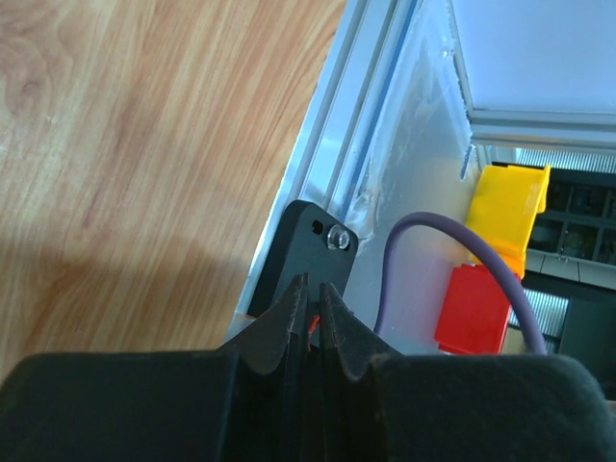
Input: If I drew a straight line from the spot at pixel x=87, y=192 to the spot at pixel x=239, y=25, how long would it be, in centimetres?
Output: Approximately 7.7 centimetres
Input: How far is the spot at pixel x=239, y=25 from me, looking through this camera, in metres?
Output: Approximately 0.130 metres
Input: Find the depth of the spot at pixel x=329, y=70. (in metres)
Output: Approximately 0.182 metres
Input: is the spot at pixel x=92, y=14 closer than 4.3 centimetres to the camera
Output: No
